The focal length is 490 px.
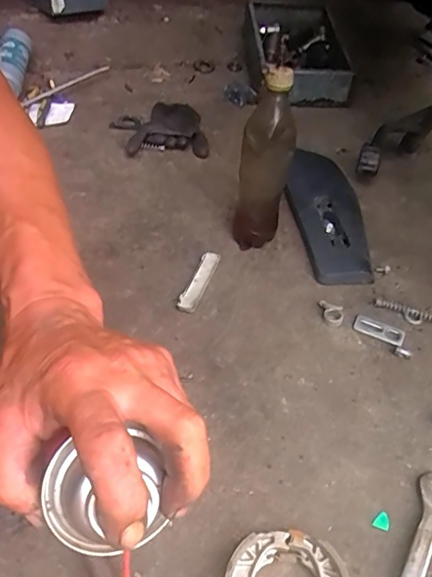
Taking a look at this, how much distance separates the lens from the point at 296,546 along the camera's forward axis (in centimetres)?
41.3

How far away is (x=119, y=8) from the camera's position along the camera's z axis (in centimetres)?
139.0

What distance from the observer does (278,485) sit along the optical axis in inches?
18.48

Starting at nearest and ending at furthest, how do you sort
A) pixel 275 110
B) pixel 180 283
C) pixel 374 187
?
pixel 275 110 < pixel 180 283 < pixel 374 187

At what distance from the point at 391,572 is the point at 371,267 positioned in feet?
1.267

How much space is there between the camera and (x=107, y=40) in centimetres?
123.5

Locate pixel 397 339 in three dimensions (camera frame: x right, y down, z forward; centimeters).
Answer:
(22.0, 6.1, 59.5)

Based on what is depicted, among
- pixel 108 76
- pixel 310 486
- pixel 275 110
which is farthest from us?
pixel 108 76

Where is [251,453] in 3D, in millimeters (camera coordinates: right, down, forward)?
(36, 166, 493)

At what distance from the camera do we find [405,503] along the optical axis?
1.509 ft

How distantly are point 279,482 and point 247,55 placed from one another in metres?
1.078

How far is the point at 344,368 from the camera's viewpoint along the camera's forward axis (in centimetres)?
56.7

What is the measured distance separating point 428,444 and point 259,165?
0.368m

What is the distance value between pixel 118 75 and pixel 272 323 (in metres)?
0.795

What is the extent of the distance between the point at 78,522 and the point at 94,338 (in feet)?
0.284

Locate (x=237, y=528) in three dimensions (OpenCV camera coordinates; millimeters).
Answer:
(19, 214, 436)

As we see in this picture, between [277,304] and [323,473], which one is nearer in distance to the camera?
[323,473]

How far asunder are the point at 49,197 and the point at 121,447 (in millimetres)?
201

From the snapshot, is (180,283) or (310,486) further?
(180,283)

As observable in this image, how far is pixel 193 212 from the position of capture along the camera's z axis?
78.3cm

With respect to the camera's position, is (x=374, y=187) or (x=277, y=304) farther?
(x=374, y=187)

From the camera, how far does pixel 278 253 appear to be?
72.1cm

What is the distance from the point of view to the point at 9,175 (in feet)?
1.072
